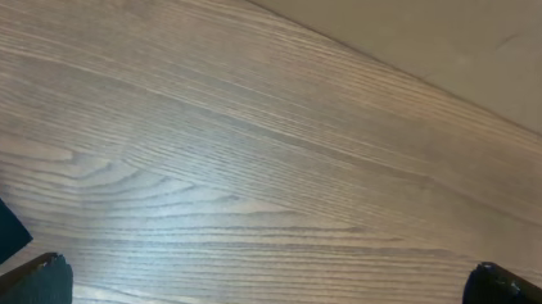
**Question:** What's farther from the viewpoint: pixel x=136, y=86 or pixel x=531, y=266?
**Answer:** Measured from the camera, the farther of pixel x=136, y=86 and pixel x=531, y=266 is pixel x=531, y=266.

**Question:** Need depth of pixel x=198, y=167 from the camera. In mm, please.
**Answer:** Looking through the camera, pixel x=198, y=167 is about 484 mm away.

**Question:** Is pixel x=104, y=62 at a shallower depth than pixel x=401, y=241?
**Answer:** yes

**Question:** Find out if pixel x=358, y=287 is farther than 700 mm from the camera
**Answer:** no

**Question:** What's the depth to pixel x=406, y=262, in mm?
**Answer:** The photo places pixel x=406, y=262 at a depth of 598 mm.

